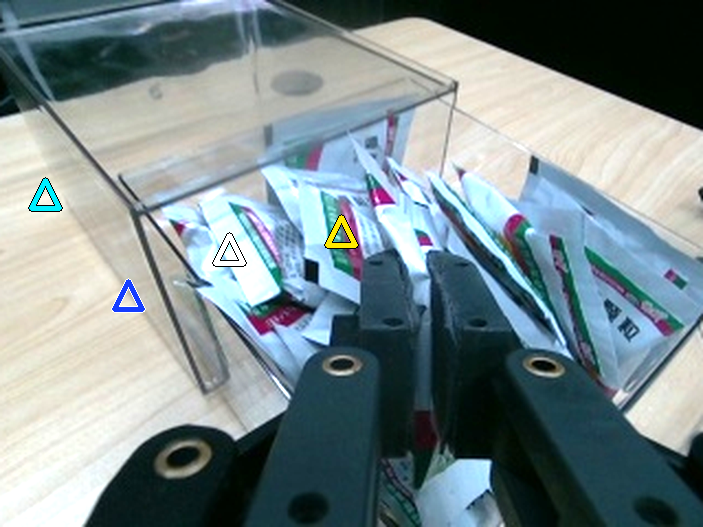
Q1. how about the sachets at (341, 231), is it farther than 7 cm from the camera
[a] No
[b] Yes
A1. b

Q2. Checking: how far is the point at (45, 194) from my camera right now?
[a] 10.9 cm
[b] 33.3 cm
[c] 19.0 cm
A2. b

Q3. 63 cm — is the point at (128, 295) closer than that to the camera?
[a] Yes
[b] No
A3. a

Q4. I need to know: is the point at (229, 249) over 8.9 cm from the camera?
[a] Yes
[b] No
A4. a

